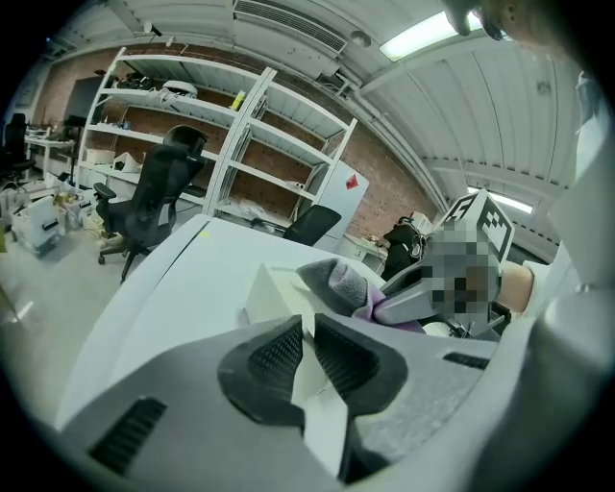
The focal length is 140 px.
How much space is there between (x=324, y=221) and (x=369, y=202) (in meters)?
1.93

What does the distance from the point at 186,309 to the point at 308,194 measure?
1490mm

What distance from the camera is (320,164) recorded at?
1699 millimetres

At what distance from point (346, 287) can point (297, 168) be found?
2109 mm

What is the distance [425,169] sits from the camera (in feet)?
7.08

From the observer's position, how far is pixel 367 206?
8.577ft

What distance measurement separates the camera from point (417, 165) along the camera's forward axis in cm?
221.4

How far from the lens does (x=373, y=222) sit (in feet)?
9.25

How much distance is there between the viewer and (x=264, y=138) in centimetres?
146.2

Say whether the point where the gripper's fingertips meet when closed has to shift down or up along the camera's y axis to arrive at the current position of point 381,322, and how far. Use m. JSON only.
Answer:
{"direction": "down", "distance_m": 0.033}

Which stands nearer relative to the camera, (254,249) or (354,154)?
(254,249)

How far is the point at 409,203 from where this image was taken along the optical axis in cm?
294.5

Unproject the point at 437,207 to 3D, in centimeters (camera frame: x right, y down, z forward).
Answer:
(366.9, -104.7, 330.4)

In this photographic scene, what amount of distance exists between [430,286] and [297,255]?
42.0cm

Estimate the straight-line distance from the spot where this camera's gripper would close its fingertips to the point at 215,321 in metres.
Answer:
0.15

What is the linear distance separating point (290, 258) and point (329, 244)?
149.2 centimetres

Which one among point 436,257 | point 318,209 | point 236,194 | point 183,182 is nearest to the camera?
point 436,257

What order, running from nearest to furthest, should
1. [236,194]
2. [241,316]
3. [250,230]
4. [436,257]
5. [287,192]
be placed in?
[436,257] < [241,316] < [250,230] < [236,194] < [287,192]

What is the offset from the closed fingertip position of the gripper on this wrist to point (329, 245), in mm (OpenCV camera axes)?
(257, -29, 1805)

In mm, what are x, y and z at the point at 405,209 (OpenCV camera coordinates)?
(2252, -786, 2988)

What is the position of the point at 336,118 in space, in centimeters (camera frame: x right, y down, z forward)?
(28.5, -129.4, 122.0)

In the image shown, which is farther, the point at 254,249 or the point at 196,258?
the point at 254,249

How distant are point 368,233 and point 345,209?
4.562 ft

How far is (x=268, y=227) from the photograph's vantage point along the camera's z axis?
1.44 meters

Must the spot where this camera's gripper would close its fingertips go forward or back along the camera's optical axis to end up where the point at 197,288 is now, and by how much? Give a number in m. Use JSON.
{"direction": "forward", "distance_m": 0.079}

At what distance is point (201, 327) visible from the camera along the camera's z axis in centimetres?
14.3

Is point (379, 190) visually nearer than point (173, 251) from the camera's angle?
No
